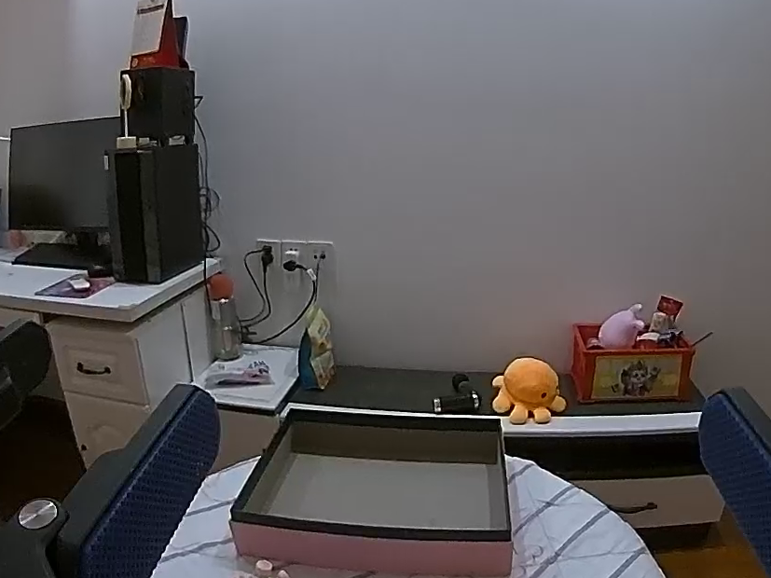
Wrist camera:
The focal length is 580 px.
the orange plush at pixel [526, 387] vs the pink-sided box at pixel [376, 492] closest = pink-sided box
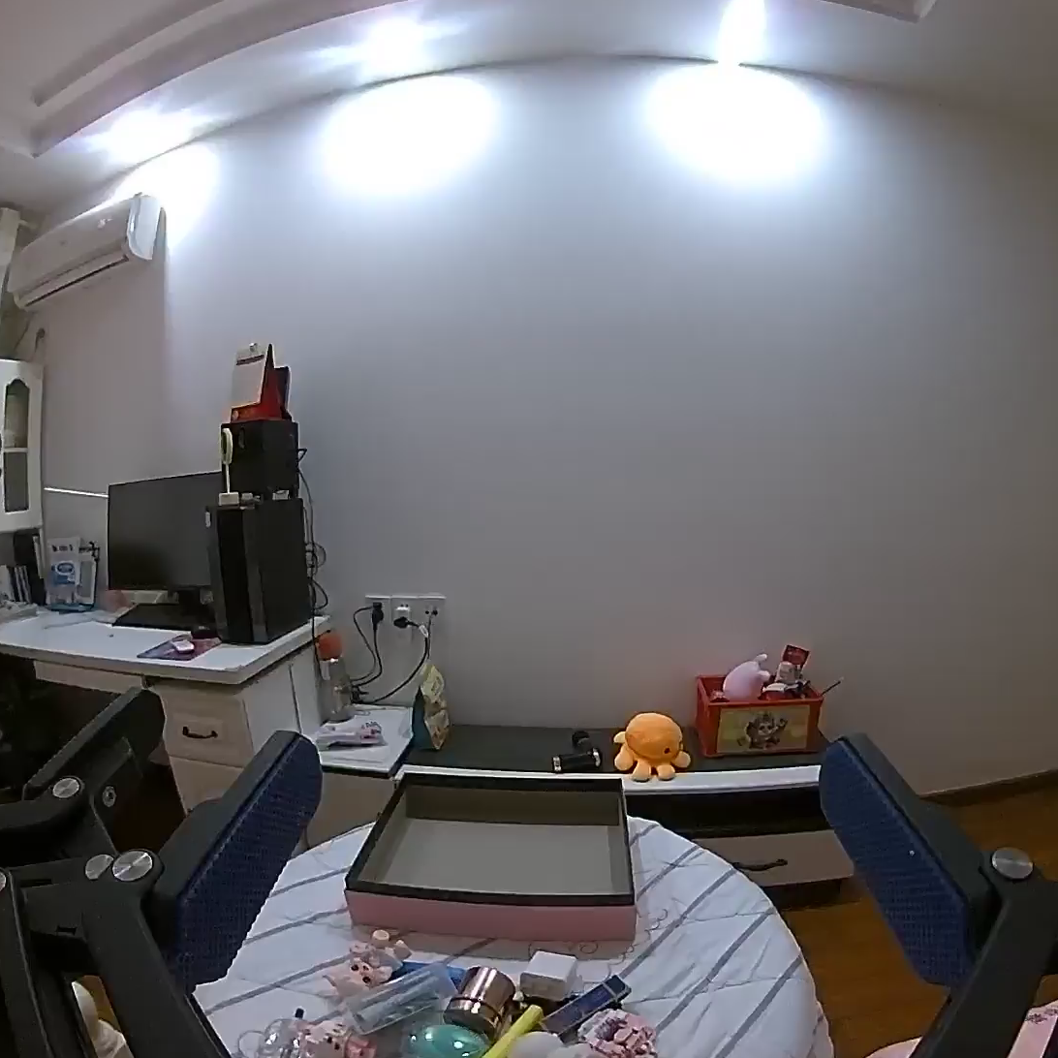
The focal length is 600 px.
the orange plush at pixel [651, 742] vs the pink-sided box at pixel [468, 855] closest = pink-sided box
